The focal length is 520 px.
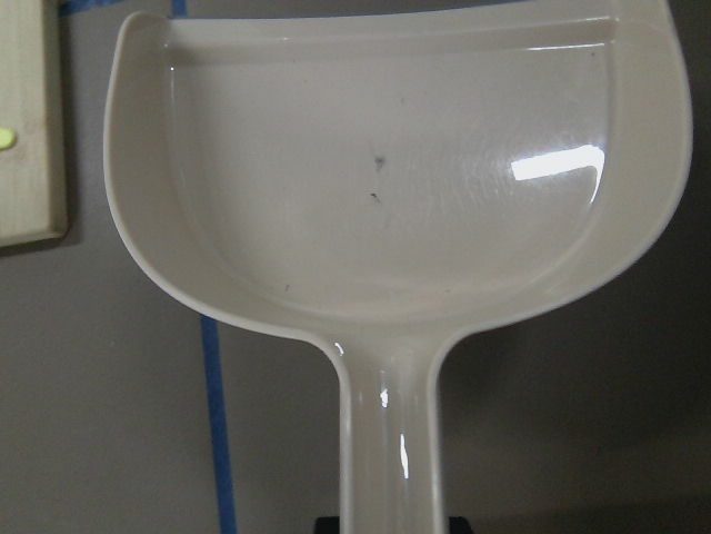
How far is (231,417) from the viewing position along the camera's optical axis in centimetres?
30.4

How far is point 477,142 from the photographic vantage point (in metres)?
0.238

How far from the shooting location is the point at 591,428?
0.281 metres

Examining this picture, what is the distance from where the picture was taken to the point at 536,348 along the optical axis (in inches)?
11.31

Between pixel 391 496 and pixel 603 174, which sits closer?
pixel 391 496

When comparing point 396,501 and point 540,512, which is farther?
point 540,512

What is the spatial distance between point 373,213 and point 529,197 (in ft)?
0.233

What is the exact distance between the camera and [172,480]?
303mm

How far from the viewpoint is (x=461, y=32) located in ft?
0.799

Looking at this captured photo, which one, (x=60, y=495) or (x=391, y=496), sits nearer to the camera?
(x=391, y=496)

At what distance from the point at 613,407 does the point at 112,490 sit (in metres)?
0.292

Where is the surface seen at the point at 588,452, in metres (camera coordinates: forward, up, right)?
(0.280, -0.099, 0.126)

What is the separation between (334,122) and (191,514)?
0.770 feet

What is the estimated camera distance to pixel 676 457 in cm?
27.5

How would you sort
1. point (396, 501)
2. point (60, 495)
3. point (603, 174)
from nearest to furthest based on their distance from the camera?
point (396, 501) < point (603, 174) < point (60, 495)

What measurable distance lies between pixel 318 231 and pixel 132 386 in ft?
0.537

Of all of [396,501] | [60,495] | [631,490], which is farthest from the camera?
[60,495]

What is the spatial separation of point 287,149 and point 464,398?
0.165m

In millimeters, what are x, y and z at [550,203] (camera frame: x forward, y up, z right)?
(234, 30, 88)

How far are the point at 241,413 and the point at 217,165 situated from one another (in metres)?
0.145

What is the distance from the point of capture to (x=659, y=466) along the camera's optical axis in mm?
276

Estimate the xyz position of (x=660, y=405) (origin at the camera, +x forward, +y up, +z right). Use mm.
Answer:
(279, -73, 165)

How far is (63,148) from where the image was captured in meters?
0.331
